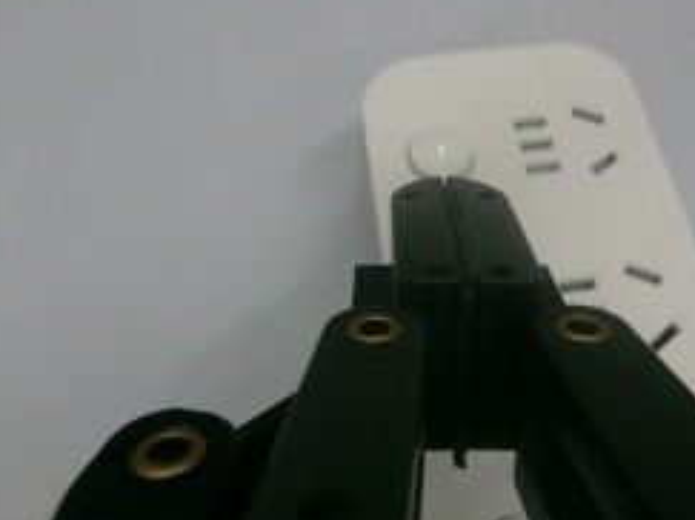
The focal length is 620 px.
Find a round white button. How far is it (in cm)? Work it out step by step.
Pixel: (444, 150)
Edge pixels: (407, 151), (473, 151)
Span in pixels = 473 - 407 = 66 px
Real span ≈ 1.5 cm
Distance = focal length × real span / span in pixels = 620 × 1.5 / 66 = 14.1 cm
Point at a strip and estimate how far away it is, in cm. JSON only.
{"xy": [607, 204], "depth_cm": 14.0}
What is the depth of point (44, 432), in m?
0.14
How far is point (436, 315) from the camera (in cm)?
8.1
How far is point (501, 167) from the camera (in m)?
0.14
